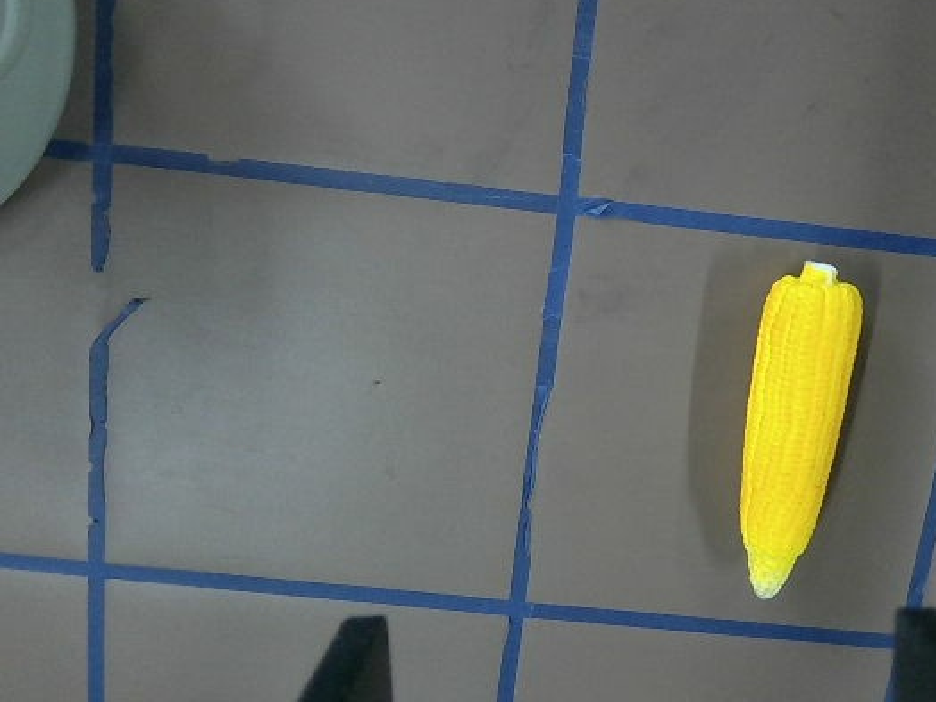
<question>distance from fingertips to the corn? (Unit: mm)</question>
<answer>Around 289 mm, I'd say.</answer>
